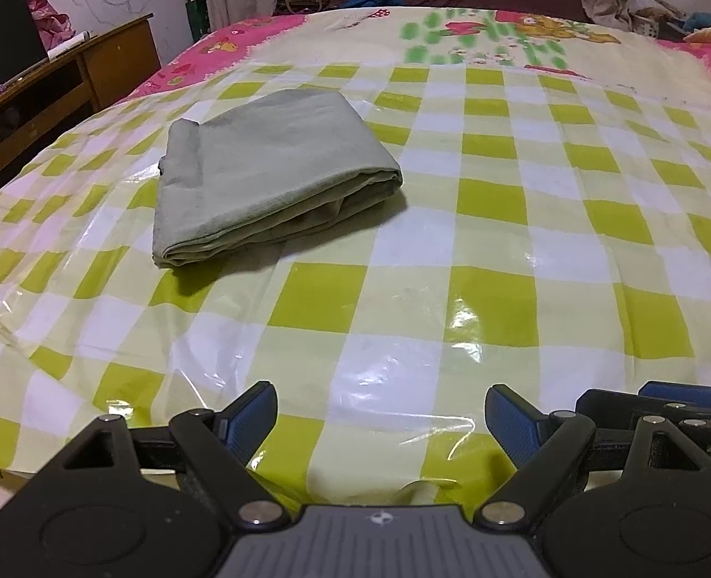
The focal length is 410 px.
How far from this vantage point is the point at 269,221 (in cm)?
28.7

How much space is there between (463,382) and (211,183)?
26.3 cm

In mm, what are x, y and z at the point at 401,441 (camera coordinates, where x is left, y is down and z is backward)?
(-22, 75, -193)

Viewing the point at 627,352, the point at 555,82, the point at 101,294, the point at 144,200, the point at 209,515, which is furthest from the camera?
the point at 555,82

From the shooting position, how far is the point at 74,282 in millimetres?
329

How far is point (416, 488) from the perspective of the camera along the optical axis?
0.173 m

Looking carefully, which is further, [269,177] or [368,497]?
[269,177]

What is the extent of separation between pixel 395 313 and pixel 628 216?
223mm

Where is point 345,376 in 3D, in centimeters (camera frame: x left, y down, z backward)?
(0.6, 4.8, -22.6)

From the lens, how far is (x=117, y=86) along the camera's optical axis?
116.2 cm

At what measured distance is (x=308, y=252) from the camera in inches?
11.82

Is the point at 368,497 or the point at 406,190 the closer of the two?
the point at 368,497

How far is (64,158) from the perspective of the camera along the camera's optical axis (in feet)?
1.833

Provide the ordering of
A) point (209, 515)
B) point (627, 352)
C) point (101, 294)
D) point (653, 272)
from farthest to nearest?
point (101, 294)
point (653, 272)
point (627, 352)
point (209, 515)

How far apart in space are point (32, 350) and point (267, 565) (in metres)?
0.355

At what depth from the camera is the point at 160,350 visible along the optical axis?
253 mm

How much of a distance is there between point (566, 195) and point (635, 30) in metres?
2.024

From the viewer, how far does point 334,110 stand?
1.255ft

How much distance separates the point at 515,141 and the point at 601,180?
0.104 m

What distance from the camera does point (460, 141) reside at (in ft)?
1.314

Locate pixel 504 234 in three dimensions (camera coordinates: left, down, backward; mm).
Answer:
(-105, -39, -281)

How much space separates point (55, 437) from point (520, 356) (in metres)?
0.281

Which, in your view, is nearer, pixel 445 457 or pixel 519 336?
pixel 445 457
